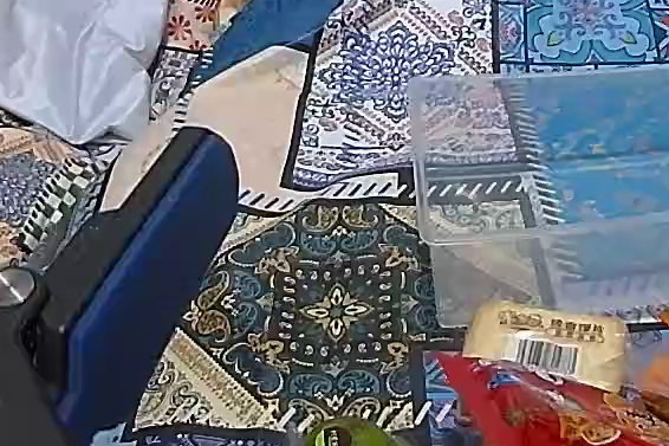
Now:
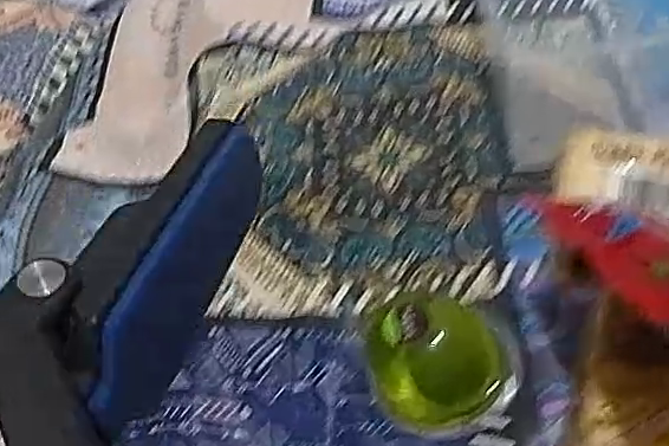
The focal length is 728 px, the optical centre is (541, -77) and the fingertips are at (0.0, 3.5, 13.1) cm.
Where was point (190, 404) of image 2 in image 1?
out of view
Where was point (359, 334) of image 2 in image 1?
out of view
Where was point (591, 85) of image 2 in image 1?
[515, 263]
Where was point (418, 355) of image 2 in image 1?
out of view
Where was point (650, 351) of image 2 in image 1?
out of view
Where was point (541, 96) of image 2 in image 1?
[470, 269]
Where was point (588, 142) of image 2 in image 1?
[496, 310]
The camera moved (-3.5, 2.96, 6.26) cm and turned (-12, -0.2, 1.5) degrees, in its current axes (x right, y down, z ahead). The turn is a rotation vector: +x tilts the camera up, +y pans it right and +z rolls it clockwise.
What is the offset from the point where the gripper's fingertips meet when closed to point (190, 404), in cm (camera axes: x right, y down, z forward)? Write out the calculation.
In image 1: out of view, so can't triangulate
Depth ≈ 20.3 cm
Right of the camera ≈ -13.0 cm
Down from the camera ≈ 17.8 cm
Offset = (right, down, depth) - fingertips = (-13.0, 17.8, 20.3) - (0.0, 3.5, 13.1) = (-13.0, 14.3, 7.2) cm
Would the fingertips close on that exact spot? no
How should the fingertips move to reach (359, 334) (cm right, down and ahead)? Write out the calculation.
In image 1: out of view, so can't triangulate
Depth ≈ 23.8 cm
Right of the camera ≈ -6.9 cm
Down from the camera ≈ 15.5 cm
Offset = (right, down, depth) - fingertips = (-6.9, 15.5, 23.8) - (0.0, 3.5, 13.1) = (-6.9, 12.0, 10.7) cm
Would the fingertips close on that exact spot? no
